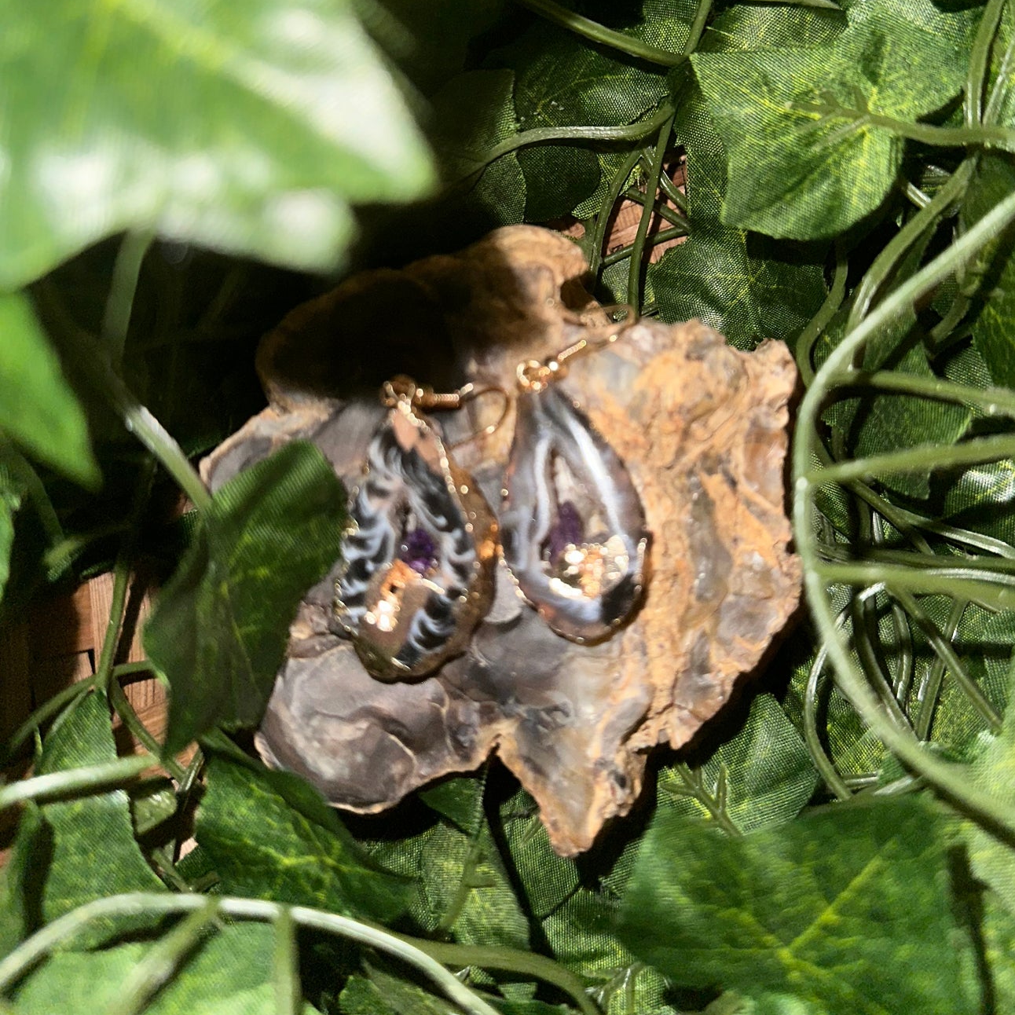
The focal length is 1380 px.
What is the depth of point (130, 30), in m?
0.12
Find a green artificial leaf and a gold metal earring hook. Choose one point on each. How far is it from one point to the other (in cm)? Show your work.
Green artificial leaf: pixel (243, 590), depth ≈ 17.7 cm
Gold metal earring hook: pixel (556, 364), depth ≈ 18.9 cm
Offset across the image ≈ 5.0 cm
Depth offset = 18.9 - 17.7 = 1.2 cm
Distance = sqrt(offset across the image^2 + depth offset^2) = sqrt(5.0^2 + 1.2^2) = 5.1 cm
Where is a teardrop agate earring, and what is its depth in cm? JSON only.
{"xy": [569, 511], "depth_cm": 18.2}
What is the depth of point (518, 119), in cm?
21.6
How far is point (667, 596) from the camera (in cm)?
18.6
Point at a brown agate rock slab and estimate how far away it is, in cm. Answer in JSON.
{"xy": [514, 654], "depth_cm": 19.1}
